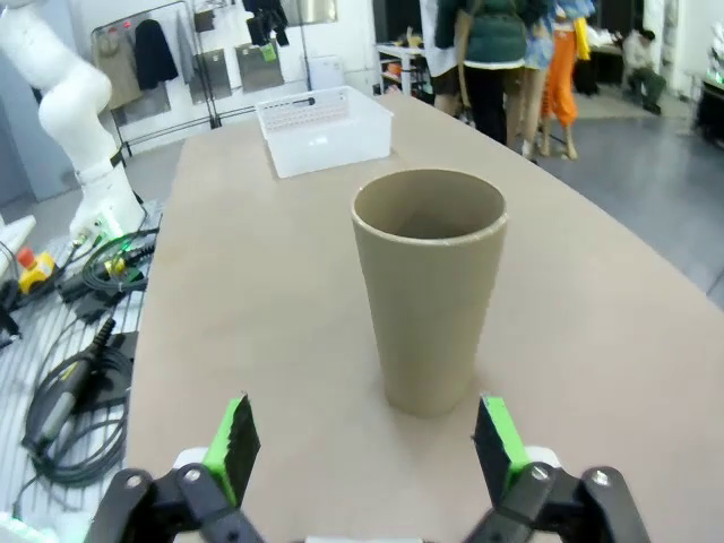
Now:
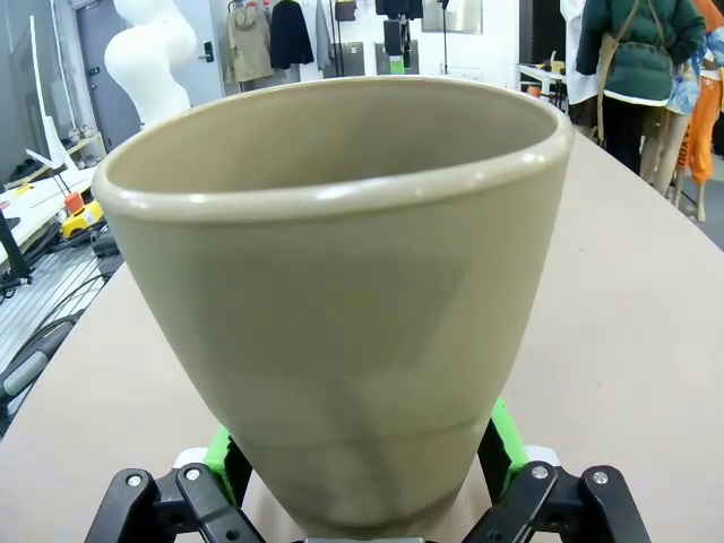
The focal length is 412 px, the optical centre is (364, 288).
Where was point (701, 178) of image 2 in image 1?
[567, 120]
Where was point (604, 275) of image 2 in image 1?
hidden
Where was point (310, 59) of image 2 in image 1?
[175, 74]
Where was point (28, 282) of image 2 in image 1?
[19, 337]
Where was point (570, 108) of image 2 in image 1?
[432, 79]
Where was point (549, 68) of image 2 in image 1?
[406, 44]
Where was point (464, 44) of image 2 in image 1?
[321, 34]
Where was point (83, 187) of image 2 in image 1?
[18, 242]
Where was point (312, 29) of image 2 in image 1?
[174, 45]
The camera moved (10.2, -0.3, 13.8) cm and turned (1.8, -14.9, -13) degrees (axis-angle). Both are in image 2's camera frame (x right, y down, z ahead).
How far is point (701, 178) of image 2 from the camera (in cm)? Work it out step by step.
In image 1: (567, 120)
Lens distortion: too large to triangulate
Depth by eye: about 187.2 cm
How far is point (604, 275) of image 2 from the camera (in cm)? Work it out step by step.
In image 1: hidden, so can't triangulate
Depth by eye: about 28.2 cm
